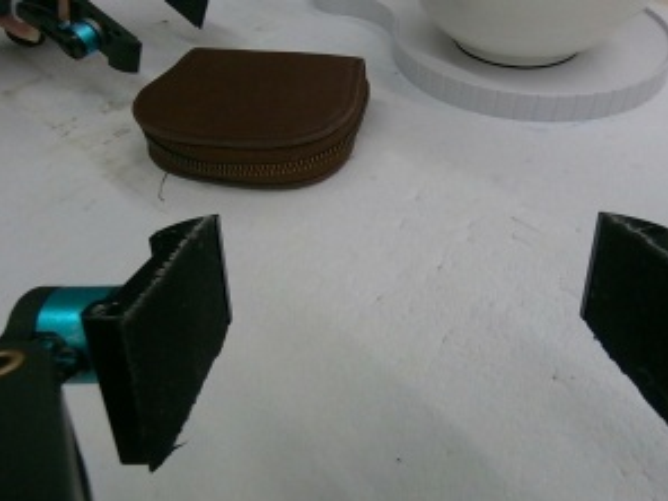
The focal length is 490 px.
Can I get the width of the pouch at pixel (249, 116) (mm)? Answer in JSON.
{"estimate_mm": 103}
